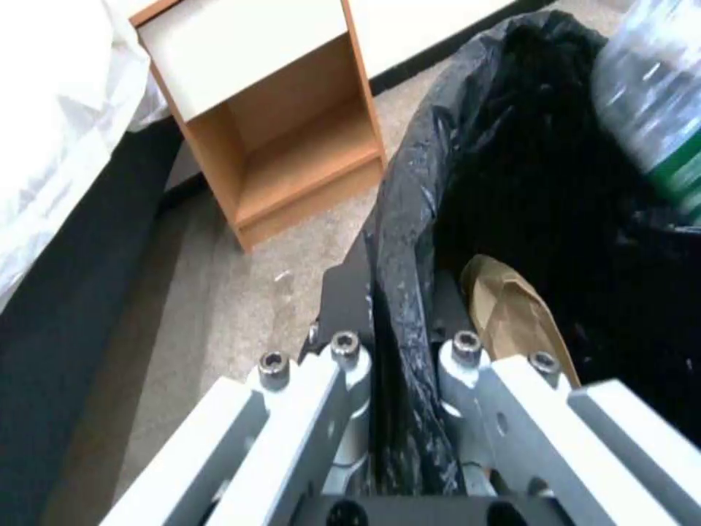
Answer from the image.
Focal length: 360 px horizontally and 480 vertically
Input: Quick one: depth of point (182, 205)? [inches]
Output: roughly 47.4 inches
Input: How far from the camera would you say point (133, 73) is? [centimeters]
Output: roughly 61.0 centimeters
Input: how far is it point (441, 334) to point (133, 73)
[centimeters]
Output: roughly 69.6 centimeters
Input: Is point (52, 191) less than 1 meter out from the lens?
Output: yes
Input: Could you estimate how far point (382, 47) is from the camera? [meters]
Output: roughly 1.097 meters
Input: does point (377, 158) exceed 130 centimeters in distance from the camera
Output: no
